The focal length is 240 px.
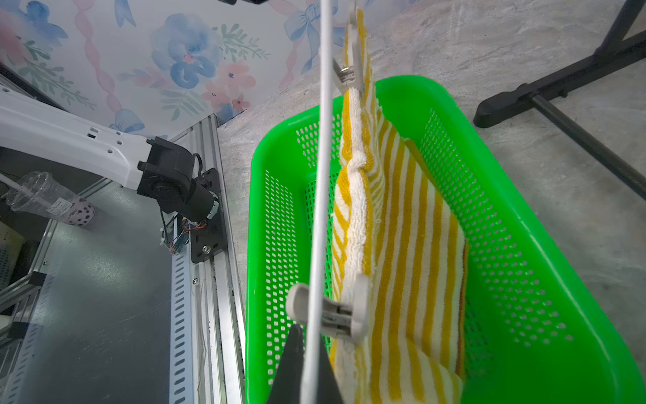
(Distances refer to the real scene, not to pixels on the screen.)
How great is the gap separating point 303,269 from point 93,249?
545 millimetres

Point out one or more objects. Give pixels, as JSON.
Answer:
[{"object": "hanger wire", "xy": [325, 136]}, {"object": "grey clothespin", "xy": [331, 313]}]

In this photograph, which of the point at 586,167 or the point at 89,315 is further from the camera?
the point at 89,315

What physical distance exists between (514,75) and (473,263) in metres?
0.31

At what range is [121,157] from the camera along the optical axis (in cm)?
31.3

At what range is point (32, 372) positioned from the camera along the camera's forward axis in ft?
1.34

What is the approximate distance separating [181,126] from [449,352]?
2.411 ft

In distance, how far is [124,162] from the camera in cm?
31.5

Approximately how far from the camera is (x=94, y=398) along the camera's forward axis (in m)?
0.35

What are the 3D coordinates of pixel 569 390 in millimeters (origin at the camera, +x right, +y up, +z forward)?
(165, -118, 170)

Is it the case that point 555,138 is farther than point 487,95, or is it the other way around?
point 487,95

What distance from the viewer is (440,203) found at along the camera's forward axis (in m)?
0.27

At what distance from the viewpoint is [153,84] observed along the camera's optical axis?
1.806 feet

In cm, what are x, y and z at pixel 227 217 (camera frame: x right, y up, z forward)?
(-18.3, -2.7, 44.2)

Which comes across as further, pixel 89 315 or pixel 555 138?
pixel 89 315

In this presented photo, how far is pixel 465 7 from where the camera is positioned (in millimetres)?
512

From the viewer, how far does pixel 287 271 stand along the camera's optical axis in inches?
11.82

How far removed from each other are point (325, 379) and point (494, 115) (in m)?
0.40
